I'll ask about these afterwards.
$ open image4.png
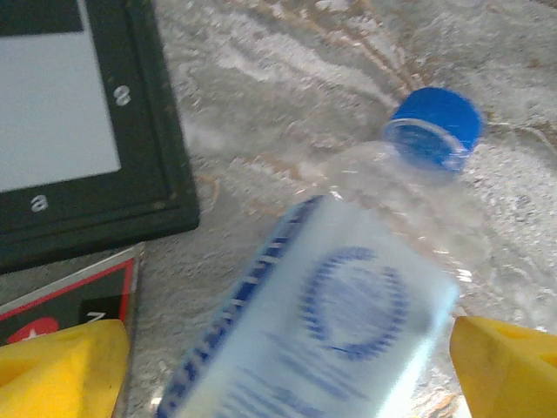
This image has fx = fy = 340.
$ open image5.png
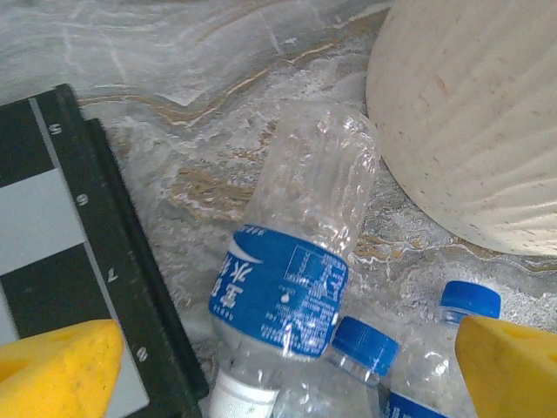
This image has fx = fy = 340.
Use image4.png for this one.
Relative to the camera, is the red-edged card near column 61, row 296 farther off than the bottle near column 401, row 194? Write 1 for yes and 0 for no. 0
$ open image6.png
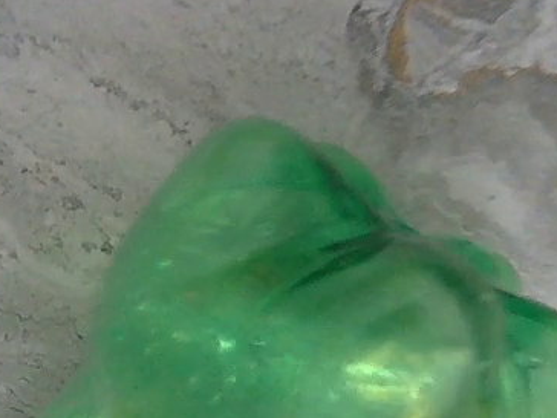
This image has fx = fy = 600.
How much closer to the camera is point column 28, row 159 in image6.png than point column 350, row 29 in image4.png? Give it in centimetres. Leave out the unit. 6.1
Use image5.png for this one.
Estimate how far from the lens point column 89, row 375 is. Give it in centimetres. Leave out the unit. 8.0
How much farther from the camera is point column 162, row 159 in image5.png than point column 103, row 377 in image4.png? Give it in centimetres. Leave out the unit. 13.2
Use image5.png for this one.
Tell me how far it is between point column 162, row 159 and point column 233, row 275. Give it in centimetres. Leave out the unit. 10.1
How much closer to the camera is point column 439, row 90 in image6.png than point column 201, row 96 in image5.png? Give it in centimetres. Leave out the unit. 12.4
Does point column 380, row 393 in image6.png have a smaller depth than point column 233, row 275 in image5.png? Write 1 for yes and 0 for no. 1
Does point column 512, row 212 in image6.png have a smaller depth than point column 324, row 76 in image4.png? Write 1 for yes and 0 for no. 1
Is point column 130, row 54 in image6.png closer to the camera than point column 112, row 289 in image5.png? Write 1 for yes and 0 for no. 1
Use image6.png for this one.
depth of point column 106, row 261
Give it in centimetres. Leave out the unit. 10.9
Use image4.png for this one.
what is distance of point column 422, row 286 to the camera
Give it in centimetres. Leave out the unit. 9.6
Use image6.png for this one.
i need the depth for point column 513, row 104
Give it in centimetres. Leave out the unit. 10.4
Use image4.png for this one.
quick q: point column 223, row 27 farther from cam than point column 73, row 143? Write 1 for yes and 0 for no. 1
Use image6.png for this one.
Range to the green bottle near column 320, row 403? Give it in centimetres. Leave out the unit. 6.6
